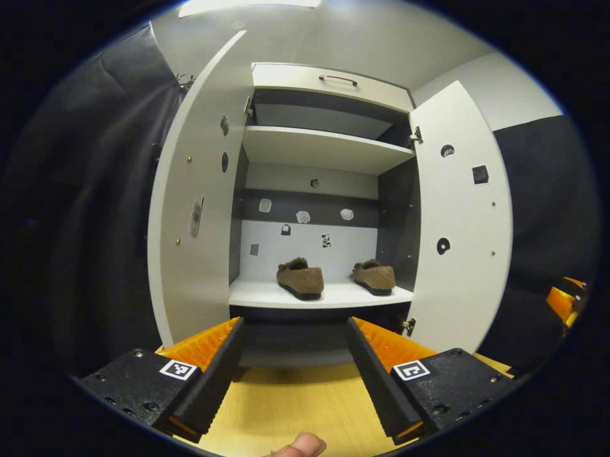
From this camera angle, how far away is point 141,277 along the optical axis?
53.8cm

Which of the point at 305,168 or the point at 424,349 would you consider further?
the point at 305,168

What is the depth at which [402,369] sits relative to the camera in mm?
62

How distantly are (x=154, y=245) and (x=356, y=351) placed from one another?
185 millimetres

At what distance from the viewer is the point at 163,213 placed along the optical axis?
0.479 feet

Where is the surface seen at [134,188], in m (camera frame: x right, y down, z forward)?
(-0.591, -0.161, 0.508)

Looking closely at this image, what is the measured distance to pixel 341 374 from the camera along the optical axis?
0.435 meters

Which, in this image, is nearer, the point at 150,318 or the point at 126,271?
the point at 126,271

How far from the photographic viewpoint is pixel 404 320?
44.2 cm

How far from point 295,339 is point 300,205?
48.6 cm

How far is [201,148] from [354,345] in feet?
0.888

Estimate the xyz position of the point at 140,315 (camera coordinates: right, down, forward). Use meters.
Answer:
(-0.595, 0.358, 0.487)

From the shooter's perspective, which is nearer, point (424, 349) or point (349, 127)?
point (424, 349)

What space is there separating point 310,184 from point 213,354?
65.5 cm

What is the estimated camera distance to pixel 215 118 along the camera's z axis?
0.222 metres

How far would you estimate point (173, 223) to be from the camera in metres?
0.166

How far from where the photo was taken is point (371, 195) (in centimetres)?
71.3

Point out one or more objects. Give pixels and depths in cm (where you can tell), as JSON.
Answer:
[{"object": "yellow floor", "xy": [288, 406]}, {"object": "cabinet", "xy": [329, 79], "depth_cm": 44.3}]
